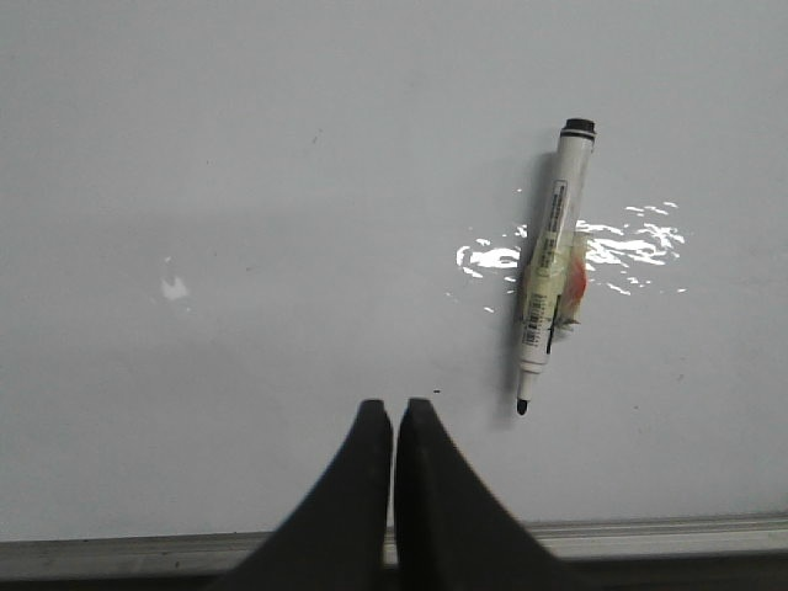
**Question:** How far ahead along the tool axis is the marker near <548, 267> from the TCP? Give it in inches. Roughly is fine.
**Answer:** It's 6 inches.

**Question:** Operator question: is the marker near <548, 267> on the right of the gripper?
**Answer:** Yes.

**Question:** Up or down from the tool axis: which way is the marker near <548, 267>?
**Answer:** It's down in the gripper's frame.

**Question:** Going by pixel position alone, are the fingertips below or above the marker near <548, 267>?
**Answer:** The fingertips appear below the marker near <548, 267> in the frame.

